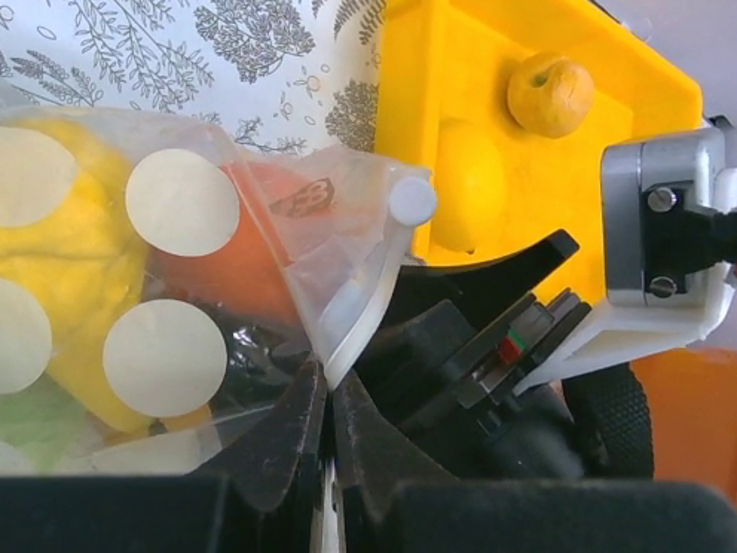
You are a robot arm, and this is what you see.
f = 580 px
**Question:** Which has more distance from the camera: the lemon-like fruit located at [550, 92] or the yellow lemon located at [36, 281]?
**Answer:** The lemon-like fruit.

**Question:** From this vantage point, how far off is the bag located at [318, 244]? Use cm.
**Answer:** 16.7 centimeters.

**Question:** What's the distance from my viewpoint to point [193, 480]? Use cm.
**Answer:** 3.3 centimeters.

